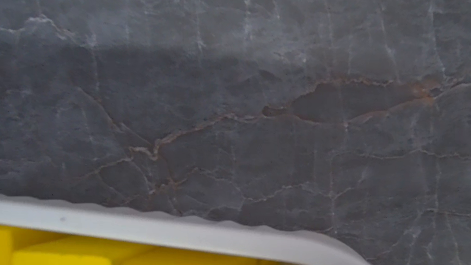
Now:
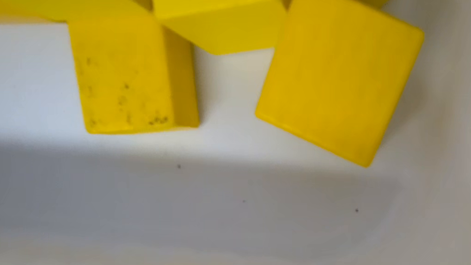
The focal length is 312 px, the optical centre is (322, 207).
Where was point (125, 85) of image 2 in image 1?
out of view
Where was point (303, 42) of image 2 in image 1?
out of view
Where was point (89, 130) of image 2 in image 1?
out of view
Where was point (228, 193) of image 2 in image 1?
out of view
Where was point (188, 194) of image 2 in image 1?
out of view
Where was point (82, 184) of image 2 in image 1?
out of view
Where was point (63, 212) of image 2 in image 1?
out of view
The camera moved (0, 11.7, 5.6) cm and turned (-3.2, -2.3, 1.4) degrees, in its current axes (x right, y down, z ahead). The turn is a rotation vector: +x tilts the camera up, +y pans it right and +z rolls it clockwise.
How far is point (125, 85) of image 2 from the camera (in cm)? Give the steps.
Match in image 1: out of view, so can't triangulate
Depth by eye ≈ 8.8 cm
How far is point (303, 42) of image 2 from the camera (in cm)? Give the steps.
Match in image 1: out of view, so can't triangulate
Depth by eye ≈ 6.7 cm
